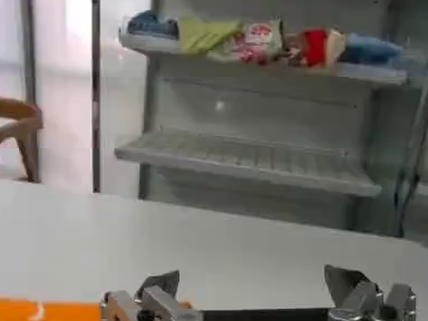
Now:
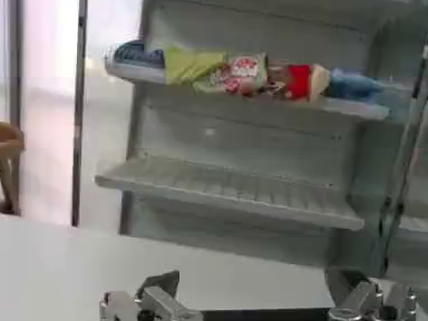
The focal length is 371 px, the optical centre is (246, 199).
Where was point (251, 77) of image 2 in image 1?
[266, 44]
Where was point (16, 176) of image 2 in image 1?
[35, 152]
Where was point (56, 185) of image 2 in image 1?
[75, 161]
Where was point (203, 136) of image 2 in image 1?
[218, 107]
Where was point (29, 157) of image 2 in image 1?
[47, 133]
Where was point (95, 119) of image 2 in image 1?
[111, 95]
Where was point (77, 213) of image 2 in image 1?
[99, 186]
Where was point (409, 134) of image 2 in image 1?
[427, 100]
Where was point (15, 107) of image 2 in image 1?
[30, 84]
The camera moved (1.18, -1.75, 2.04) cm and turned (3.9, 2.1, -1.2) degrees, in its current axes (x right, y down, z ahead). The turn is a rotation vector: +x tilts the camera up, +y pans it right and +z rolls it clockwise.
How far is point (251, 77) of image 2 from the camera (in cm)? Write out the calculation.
Same point in image 1: (266, 44)
Lens distortion: small
Corrected for the turn = (266, 44) rotated by (-3.9, -2.1, 1.2) degrees = (255, 73)
Shift in x = 255 − 251 = 4 px, too small to triangulate
Depth by eye ≈ 108.3 cm
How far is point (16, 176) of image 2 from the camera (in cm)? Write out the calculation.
Same point in image 1: (35, 152)
Lens distortion: small
Corrected for the turn = (35, 152) rotated by (-3.9, -2.1, 1.2) degrees = (19, 172)
Shift in y = 172 − 176 = -4 px, too small to triangulate
Depth by eye ≈ 189.9 cm
